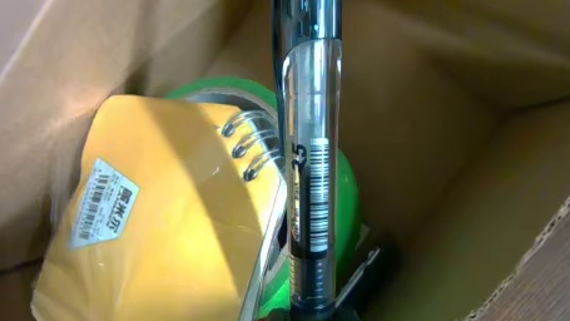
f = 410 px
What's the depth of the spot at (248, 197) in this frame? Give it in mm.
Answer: 118 millimetres
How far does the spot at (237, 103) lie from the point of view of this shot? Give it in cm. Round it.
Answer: 14 centimetres
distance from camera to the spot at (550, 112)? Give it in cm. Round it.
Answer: 13 centimetres
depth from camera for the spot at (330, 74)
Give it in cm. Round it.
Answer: 8 centimetres
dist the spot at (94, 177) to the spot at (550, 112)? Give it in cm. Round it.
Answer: 16 centimetres
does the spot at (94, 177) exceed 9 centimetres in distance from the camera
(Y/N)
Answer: Y
